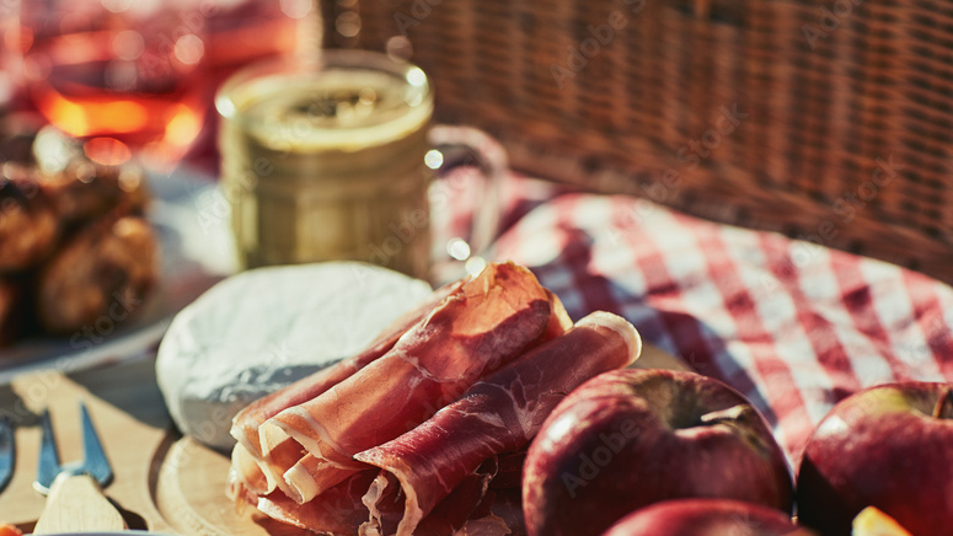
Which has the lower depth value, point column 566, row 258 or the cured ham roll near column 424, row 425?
the cured ham roll near column 424, row 425
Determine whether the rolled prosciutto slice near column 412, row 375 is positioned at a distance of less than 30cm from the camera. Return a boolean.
false
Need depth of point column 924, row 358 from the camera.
roughly 59.1cm
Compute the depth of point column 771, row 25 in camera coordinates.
roughly 67.3cm
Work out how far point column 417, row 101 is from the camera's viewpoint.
roughly 66.7cm
